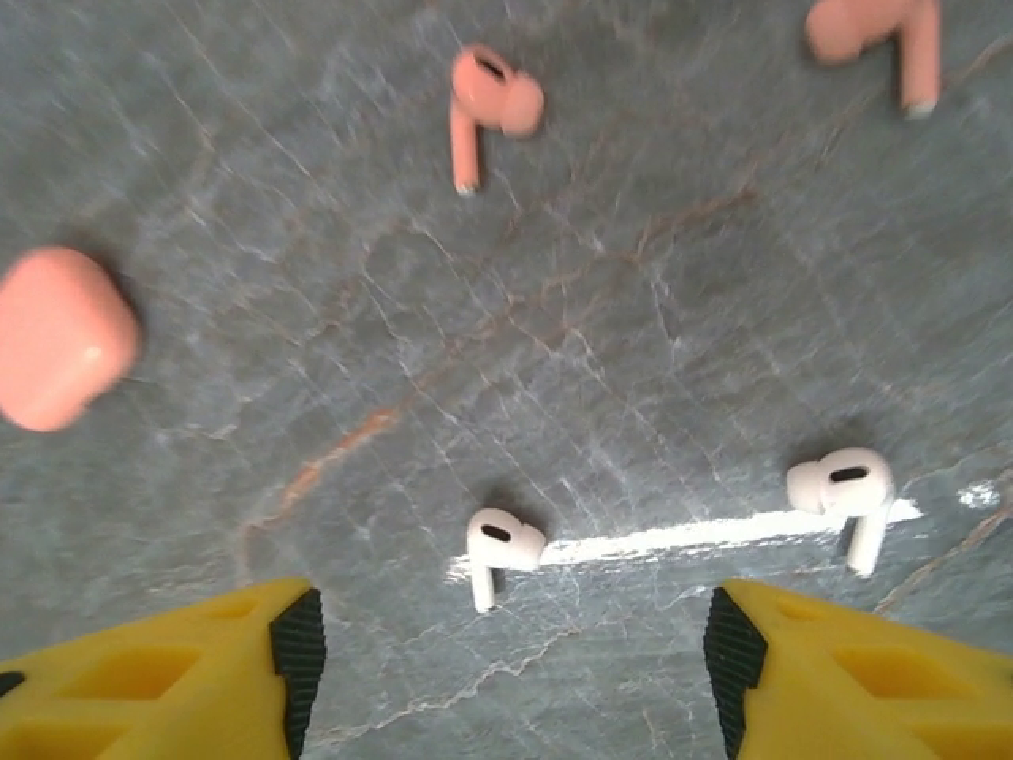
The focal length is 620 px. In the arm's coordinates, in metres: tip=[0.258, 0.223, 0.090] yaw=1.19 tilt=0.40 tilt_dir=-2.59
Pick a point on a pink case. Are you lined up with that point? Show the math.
Pink case: pixel (56, 336)
Going straight down, the gripper lands at: (606, 448)
Offset right in the picture ≈ -0.162 m
Offset up in the picture ≈ 0.027 m
Picture right, in the arm's axes = (cos(yaw), sin(yaw)) = (cos(1.19), sin(1.19)) = (0.372, 0.928)
Picture up, in the arm's axes = (-sin(yaw), cos(yaw)) = (-0.928, 0.372)
Move = offset right × picture right + offset up × picture up = -0.162 × (0.372, 0.928) + 0.027 × (-0.928, 0.372) = (-0.085, -0.140) m
Target = tip + move = (0.258, 0.223) + (-0.085, -0.140) = (0.173, 0.083) m
Distance to move = √((-0.085)² + (-0.140)²) = 0.164 m
Lined up (within 0.02 m)? 0.164 ≥ 0.02, so no
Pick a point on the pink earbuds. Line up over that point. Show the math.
Pink earbuds: pixel (488, 98)
Going straight down, the gripper lands at: (606, 448)
Offset right in the picture ≈ -0.027 m
Offset up in the picture ≈ 0.086 m
Picture right, in the arm's axes = (cos(yaw), sin(yaw)) = (cos(1.19), sin(1.19)) = (0.372, 0.928)
Picture up, in the arm's axes = (-sin(yaw), cos(yaw)) = (-0.928, 0.372)
Move = offset right × picture right + offset up × picture up = -0.027 × (0.372, 0.928) + 0.086 × (-0.928, 0.372) = (-0.090, 0.007) m
Target = tip + move = (0.258, 0.223) + (-0.090, 0.007) = (0.168, 0.230) m
Distance to move = √((-0.090)² + 0.007²) = 0.090 m
Lined up before moving (within 0.02 m)? 0.090 ≥ 0.02, so no
